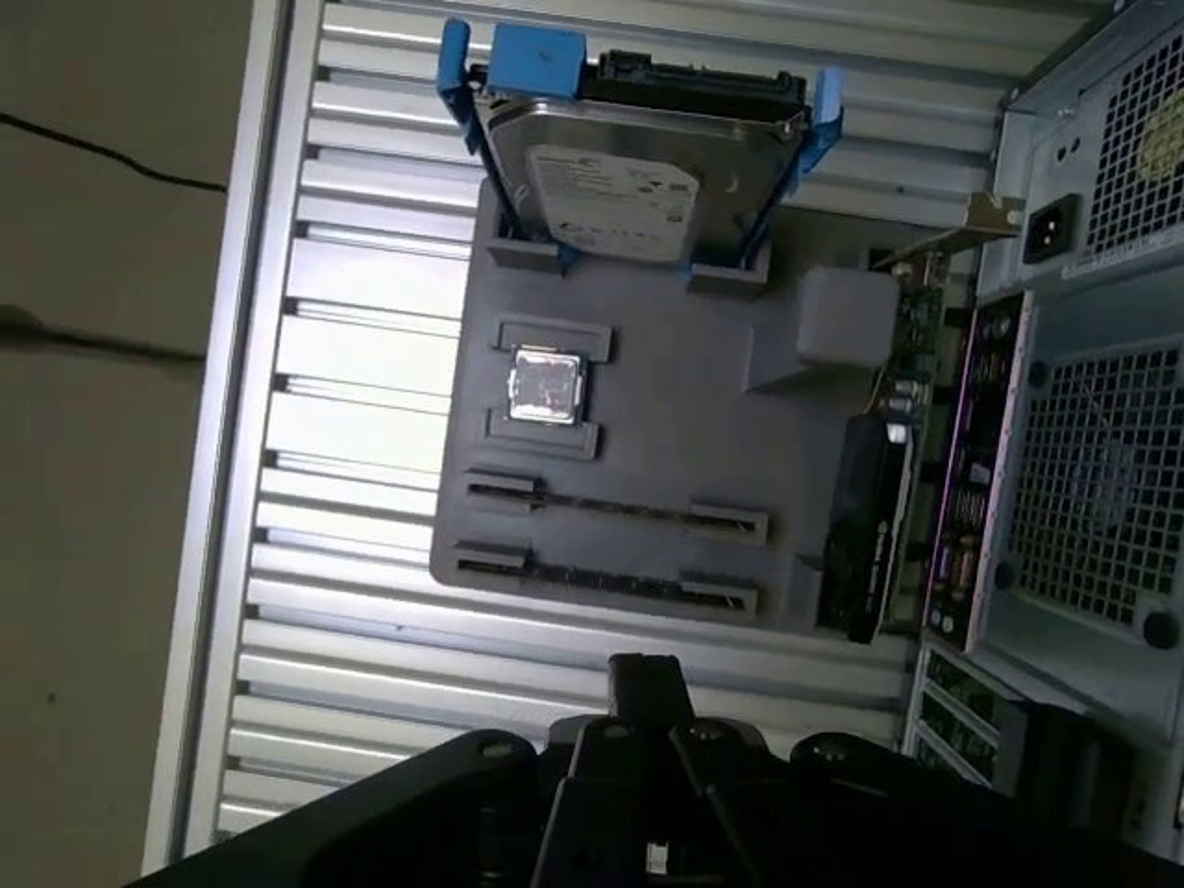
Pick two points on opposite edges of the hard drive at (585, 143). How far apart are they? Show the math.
True size ≈ 11.0 cm
Edge pixels: (462, 125), (802, 176)
Size in the image = √((802 - 462)² + (176 - 125)²) = 344 px
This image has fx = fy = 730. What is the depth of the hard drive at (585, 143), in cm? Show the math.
Depth = focal length · true size / size in the image = 730 · 11.0 / 344 = 23.3 cm
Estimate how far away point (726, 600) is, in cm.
34.3
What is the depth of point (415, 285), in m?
0.368
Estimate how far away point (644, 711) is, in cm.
12.8
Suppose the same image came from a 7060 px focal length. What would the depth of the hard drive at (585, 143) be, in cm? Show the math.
Depth = focal length · true size / size in the image = 7060 · 11.0 / 344 = 225.8 cm
